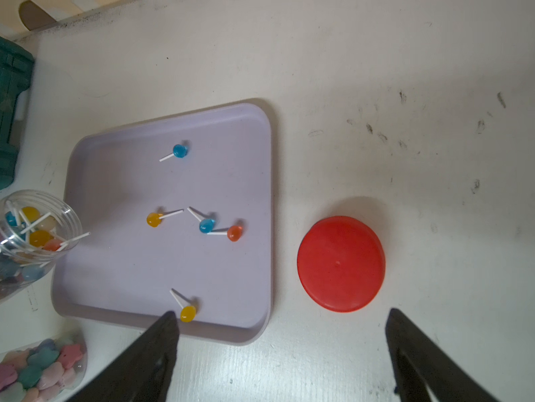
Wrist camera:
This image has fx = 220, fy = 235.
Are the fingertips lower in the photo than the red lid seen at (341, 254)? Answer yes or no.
yes
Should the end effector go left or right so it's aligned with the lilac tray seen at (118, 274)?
left
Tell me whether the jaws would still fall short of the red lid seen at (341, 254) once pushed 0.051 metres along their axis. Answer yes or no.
yes
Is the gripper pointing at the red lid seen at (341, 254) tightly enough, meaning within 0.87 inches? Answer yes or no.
no
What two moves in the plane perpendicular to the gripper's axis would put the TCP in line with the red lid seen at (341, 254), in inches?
right 1.9 inches and down 1.0 inches
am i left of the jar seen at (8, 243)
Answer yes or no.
no
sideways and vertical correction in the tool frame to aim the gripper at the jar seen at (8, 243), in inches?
left 9.5 inches and down 1.4 inches
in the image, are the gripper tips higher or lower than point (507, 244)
lower
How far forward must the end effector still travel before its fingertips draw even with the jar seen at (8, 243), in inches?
3.8 inches
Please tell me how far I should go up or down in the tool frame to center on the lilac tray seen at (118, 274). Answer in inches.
down 4.5 inches
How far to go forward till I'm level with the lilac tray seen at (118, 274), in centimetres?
14.3 centimetres
